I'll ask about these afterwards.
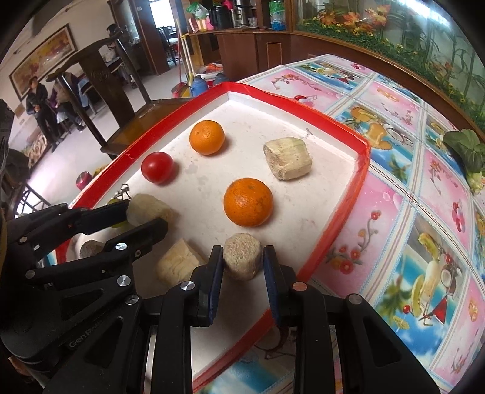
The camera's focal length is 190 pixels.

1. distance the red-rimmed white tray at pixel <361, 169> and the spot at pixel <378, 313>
Around 11.8 cm
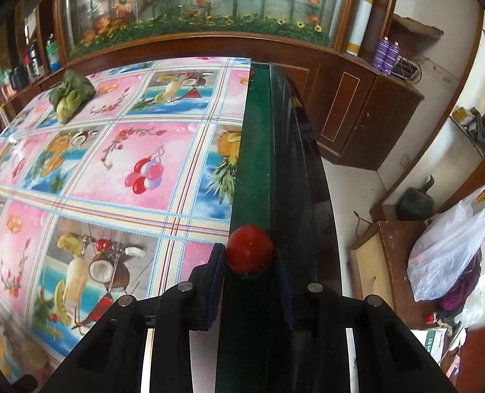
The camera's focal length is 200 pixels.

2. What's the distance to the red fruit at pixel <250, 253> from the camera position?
Around 11.3 cm
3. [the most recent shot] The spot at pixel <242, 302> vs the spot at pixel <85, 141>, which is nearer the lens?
The spot at pixel <242, 302>
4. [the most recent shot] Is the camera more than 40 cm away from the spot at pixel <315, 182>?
Nope
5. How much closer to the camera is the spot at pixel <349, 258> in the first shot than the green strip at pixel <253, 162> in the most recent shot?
7.0 cm
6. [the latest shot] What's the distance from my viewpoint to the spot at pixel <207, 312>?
Around 6.8 cm
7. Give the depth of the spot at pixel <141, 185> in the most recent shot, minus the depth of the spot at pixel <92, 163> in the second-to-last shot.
-128.6 cm
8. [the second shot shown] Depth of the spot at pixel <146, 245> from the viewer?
Around 13.5 cm
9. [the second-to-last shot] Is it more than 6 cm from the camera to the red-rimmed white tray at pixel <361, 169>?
Yep
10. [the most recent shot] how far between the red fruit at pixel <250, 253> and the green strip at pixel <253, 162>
Around 10.4 cm
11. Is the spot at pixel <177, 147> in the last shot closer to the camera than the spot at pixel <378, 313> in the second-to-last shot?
Nope
